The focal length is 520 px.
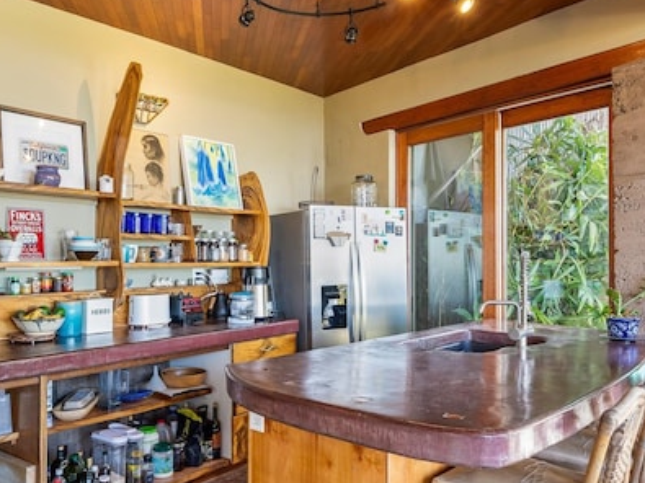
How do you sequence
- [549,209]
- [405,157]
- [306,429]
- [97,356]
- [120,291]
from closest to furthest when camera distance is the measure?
[306,429] < [97,356] < [120,291] < [549,209] < [405,157]

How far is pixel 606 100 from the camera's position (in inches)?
135

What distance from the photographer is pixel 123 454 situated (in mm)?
2789

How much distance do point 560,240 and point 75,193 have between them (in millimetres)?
3127

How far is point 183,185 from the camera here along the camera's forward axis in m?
3.67

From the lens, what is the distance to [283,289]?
3.93m

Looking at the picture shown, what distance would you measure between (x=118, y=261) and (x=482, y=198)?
2636mm

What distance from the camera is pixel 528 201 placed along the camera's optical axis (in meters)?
3.88

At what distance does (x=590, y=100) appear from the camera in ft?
11.5

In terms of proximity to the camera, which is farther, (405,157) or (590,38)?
(405,157)

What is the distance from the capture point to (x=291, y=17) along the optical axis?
3332 mm

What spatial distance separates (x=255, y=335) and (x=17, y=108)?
1.98 metres

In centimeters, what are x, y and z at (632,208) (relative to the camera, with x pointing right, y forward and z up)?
(168, 309, 18)

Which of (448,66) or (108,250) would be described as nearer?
(108,250)

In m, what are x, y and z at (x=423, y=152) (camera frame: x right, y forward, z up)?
(0.81, 4.42, 0.74)

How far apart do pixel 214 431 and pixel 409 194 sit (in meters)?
2.48

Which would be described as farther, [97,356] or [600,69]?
[600,69]

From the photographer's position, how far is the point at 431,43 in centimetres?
388

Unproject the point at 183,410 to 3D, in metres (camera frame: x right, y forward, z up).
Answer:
(-0.90, 3.23, -1.09)

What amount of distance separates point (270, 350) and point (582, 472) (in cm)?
203

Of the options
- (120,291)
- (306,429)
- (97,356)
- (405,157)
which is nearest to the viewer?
(306,429)

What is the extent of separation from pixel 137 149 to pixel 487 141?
98.7 inches

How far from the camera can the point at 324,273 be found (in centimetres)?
378
